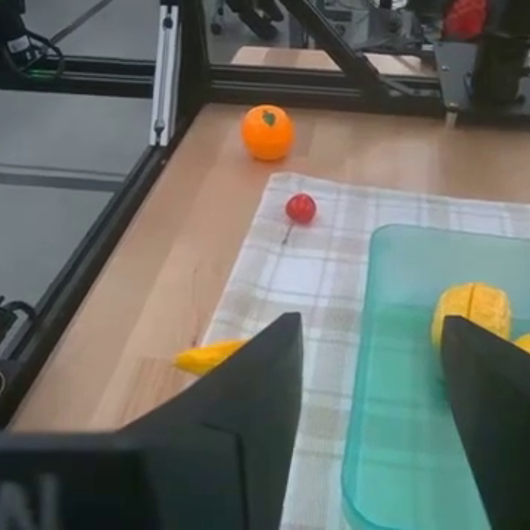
Which would a vertical shutter slit moving right-to-left across the frame expose first, the orange fruit located at column 267, row 122 or the yellow corn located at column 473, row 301?
the yellow corn
Which of the orange fruit located at column 267, row 122 or the yellow corn could a straight wire from the camera reach only using the longer length?
the orange fruit
If the orange fruit located at column 267, row 122 were knocked directly away from the yellow corn, would it slide toward the left or right edge of the picture?
left
In a re-render with exponential distance fog, which would show weaker contrast, the orange fruit located at column 267, row 122 or the yellow corn?
the orange fruit
